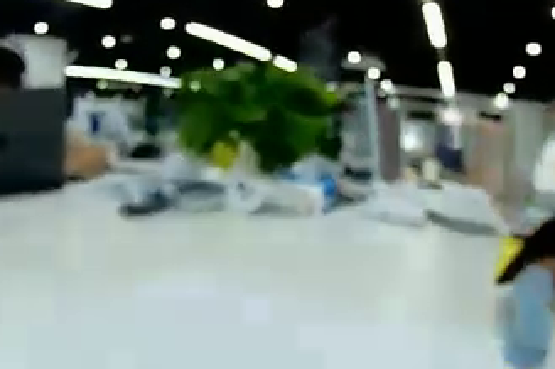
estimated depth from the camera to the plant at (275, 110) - 55.1 cm
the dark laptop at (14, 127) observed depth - 54.9 cm
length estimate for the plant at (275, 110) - 29.6 cm
